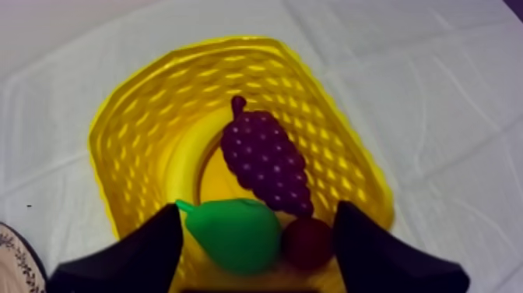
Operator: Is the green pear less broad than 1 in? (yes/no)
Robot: No
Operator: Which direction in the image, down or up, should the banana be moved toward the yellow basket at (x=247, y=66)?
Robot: up
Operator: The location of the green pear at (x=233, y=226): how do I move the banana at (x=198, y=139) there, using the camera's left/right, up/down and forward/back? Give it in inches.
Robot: right by 1.5, down by 2.7, back by 1.8
